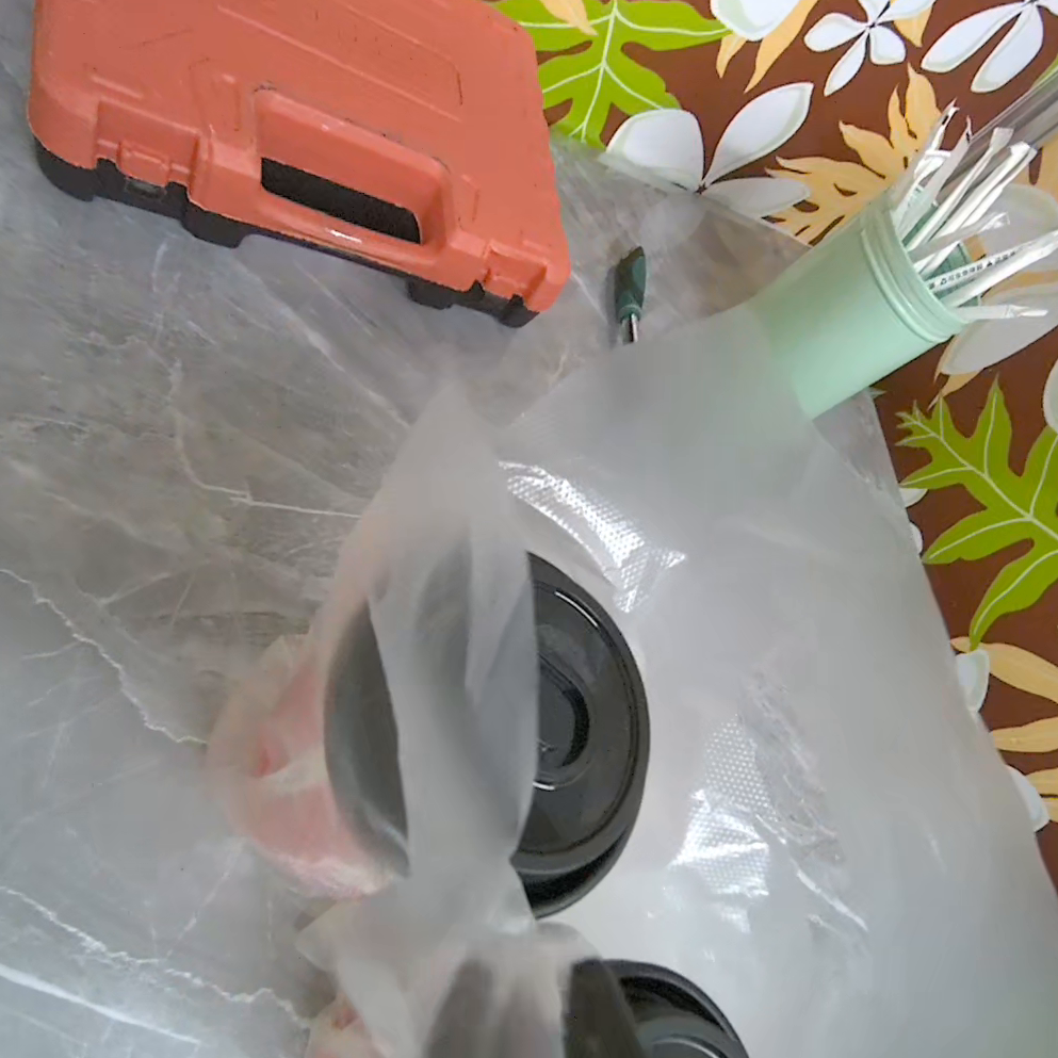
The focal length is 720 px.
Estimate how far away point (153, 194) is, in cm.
32.8
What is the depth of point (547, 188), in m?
0.434
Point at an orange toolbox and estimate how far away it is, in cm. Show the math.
Pixel: (315, 109)
Edge pixels: (35, 42), (551, 166)
Size in the image = √((551 - 35)² + (166 - 42)²) = 531 px
Physical size ≈ 26.3 cm
Depth = focal length × physical size / size in the image = 720 × 26.3 / 531 = 35.7 cm
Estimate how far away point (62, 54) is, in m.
0.287
